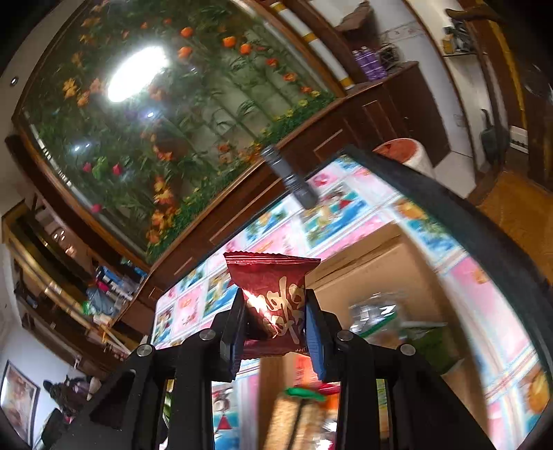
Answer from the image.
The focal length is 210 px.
- I'm trying to figure out if the point at column 201, row 158 or the dark red snack packet at pixel column 273, row 298 is closer to the camera. Which?
- That's the dark red snack packet at pixel column 273, row 298.
- Depth to the point at column 415, row 294, please. Report lengths in centimetres.
- I'd say 18.5 cm.
- does the point at column 429, row 150 sit closer to the lens than the point at column 420, row 186 does
- no
- Let me check the distance from the point at column 395, row 84 to the point at column 201, row 158. Report lengths in centimetres.
- Best guess: 127.4 cm.
- what depth is the point at column 256, row 303 at
Report lengths in centimetres.
- 10.4 cm.
- So how far away from us is the point at column 306, row 322 in this picture? Report lengths in centimetres.
- Roughly 10.0 cm from the viewpoint.
- Estimate how far the dark red snack packet at pixel column 273, row 298 lies from the point at column 415, row 294 in the physical scene. Report lengths in centimetres.
- 17.5 cm
